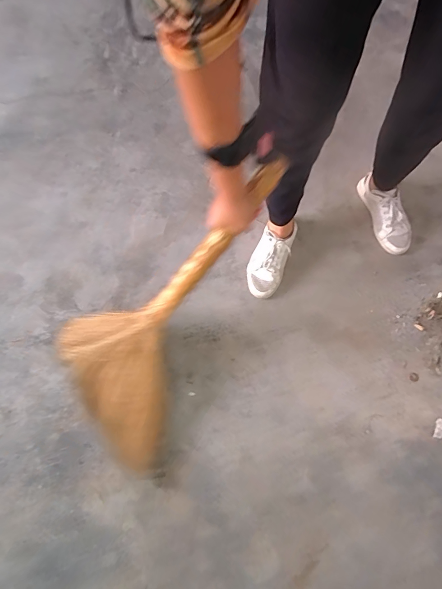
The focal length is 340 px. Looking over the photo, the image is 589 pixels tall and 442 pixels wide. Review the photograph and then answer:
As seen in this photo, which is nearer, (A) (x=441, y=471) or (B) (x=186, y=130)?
(A) (x=441, y=471)

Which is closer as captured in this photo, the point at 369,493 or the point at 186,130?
the point at 369,493

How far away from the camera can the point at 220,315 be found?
0.892 metres

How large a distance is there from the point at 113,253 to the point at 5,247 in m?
0.311

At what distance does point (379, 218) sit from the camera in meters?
0.921

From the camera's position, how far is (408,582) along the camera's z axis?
0.692m

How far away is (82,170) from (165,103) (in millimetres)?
339

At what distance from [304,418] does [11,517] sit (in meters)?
0.671

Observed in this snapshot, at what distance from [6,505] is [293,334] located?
745mm

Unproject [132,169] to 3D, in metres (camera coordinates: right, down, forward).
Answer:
(-0.268, -0.379, 1.037)

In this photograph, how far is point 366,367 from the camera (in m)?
0.837

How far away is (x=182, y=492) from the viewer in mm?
741

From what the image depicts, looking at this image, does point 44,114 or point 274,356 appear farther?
point 44,114

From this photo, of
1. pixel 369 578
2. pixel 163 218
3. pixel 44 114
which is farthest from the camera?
pixel 44 114

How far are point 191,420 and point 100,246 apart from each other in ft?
1.745

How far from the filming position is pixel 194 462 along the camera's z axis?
76.5 centimetres

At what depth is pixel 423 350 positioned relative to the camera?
0.844 metres

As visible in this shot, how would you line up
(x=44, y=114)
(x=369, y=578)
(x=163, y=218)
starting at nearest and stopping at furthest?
(x=369, y=578) → (x=163, y=218) → (x=44, y=114)

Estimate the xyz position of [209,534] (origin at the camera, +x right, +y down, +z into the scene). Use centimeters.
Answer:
(-2.4, 50.1, 71.4)

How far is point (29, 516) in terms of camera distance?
732 millimetres

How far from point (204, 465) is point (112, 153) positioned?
3.008 ft

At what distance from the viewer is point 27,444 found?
30.96 inches

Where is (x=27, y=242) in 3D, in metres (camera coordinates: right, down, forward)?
(-0.552, -0.149, 0.978)
